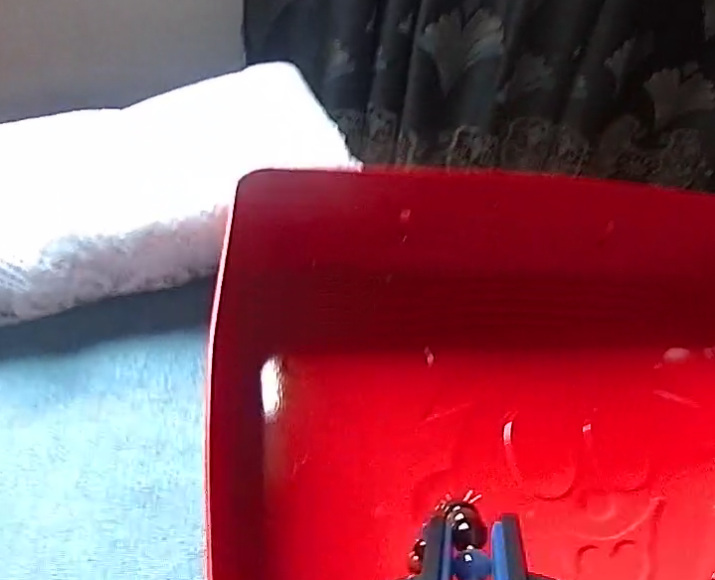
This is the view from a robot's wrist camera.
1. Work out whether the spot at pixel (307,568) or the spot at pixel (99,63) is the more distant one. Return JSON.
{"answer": "spot at pixel (99,63)"}
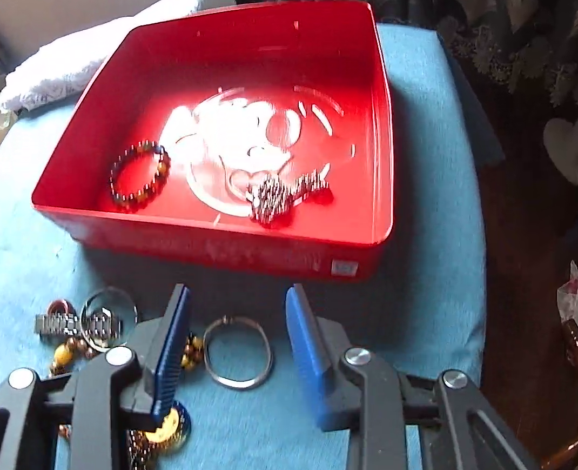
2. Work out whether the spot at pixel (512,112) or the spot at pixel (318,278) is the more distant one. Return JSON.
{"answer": "spot at pixel (512,112)"}
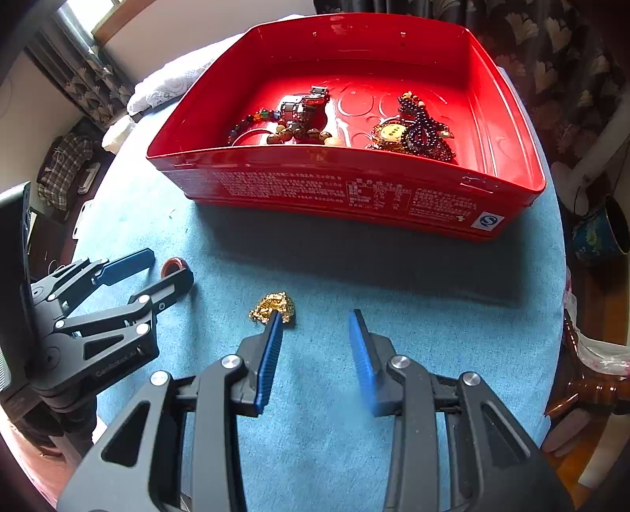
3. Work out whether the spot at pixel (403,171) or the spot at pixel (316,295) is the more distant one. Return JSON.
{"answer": "spot at pixel (316,295)"}
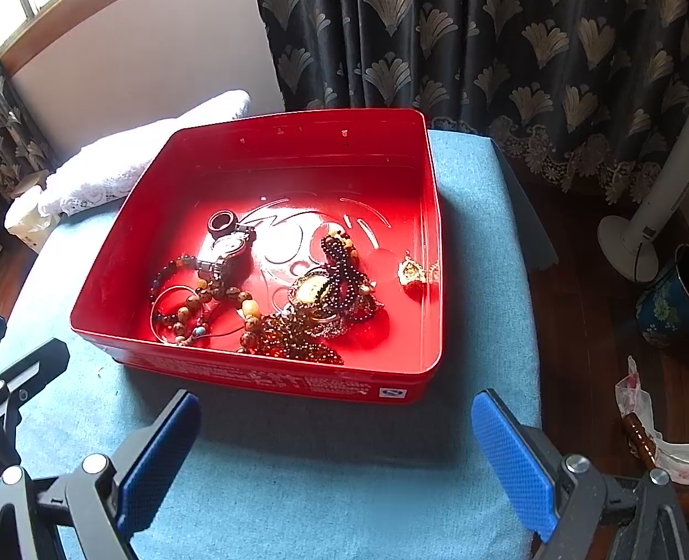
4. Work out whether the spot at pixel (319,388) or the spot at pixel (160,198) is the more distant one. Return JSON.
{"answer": "spot at pixel (160,198)"}
